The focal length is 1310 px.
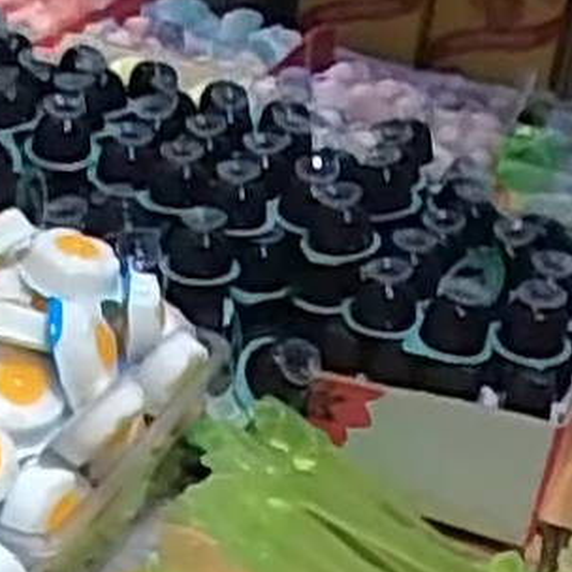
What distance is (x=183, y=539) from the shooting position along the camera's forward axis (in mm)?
773

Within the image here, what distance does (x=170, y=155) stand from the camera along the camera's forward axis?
3.340ft

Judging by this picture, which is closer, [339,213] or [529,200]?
[339,213]

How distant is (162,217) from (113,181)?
2.17 inches

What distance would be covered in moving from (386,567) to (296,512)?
77mm

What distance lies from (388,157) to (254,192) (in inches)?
4.44

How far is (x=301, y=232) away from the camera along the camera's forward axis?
989 mm

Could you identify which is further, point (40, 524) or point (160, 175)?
point (160, 175)

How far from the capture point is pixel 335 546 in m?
0.86

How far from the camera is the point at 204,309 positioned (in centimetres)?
94.0

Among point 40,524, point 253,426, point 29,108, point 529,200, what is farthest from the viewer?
point 529,200

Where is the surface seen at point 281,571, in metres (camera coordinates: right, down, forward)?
(-0.003, 0.178, 0.809)

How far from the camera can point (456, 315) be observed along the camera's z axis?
0.93 meters

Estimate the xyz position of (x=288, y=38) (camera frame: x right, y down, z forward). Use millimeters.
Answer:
(4, -390, 2131)

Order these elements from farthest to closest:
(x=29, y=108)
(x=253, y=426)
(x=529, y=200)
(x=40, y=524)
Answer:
1. (x=529, y=200)
2. (x=29, y=108)
3. (x=253, y=426)
4. (x=40, y=524)

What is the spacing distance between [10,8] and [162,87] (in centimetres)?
88.4

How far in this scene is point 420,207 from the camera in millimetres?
1028

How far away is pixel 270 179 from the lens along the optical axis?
39.08 inches

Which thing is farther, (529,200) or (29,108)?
(529,200)

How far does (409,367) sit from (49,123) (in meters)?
0.33

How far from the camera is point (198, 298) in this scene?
3.100ft

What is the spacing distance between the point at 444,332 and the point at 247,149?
220mm

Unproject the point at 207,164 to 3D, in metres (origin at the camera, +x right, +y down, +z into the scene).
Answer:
(-0.060, -0.092, 1.015)
